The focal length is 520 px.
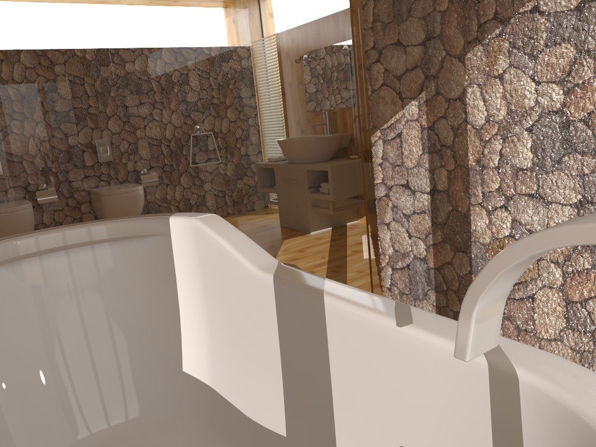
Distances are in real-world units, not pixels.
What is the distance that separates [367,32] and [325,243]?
193 cm

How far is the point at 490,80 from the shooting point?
70.6 inches

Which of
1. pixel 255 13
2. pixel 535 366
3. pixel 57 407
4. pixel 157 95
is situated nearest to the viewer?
pixel 535 366

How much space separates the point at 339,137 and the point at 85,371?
302 cm

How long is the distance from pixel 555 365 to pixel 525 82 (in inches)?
49.1

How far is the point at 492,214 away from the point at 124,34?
3.92 metres

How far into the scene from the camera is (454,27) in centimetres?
187

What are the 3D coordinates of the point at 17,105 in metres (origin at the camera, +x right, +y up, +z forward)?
(-2.29, 0.96, 4.21)

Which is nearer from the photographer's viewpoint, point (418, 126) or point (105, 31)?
point (418, 126)

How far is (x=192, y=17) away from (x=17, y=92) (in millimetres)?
1743

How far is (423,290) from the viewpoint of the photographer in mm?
2265

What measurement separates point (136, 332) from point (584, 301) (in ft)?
4.78

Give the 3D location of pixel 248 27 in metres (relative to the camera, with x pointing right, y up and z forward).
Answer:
(-0.51, 2.02, 5.30)

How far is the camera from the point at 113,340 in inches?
65.1

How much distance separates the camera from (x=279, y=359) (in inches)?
49.0

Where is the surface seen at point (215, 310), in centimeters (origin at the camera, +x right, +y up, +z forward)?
(-24, -26, 152)

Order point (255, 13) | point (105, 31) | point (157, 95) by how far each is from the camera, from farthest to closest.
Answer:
point (255, 13), point (157, 95), point (105, 31)

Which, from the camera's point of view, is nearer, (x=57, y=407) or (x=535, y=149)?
(x=57, y=407)

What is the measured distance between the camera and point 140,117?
4785 mm

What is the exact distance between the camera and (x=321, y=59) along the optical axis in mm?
4473

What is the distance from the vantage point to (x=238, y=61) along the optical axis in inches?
208

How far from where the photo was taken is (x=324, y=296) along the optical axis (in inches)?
42.0
